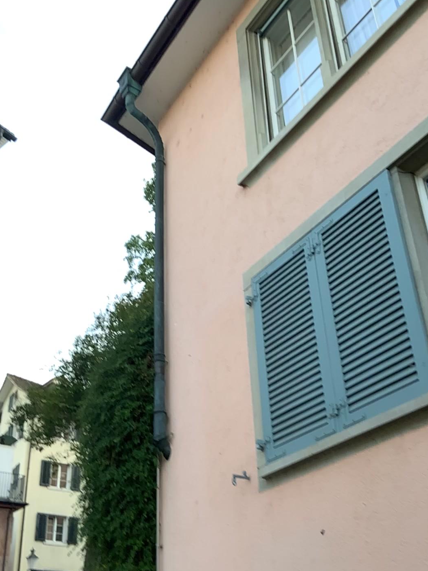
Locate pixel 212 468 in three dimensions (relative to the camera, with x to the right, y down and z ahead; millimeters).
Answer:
(-9, 1335, 4697)

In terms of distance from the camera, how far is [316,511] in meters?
3.65

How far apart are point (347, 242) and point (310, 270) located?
0.34 metres

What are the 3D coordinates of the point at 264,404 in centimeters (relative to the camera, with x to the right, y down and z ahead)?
(34, 80, 434)

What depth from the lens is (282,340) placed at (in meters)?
4.38

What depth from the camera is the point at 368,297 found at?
149 inches

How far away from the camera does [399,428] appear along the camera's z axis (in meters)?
3.34

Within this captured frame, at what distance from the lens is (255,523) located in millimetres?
4082

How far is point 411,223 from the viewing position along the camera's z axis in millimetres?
3731

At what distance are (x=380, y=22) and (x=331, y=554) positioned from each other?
3.34 meters

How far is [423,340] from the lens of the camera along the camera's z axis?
3340mm

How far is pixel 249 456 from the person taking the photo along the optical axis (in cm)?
434

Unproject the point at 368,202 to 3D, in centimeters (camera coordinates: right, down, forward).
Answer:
(94, -50, 400)

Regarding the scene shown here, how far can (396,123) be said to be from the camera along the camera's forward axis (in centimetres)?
400
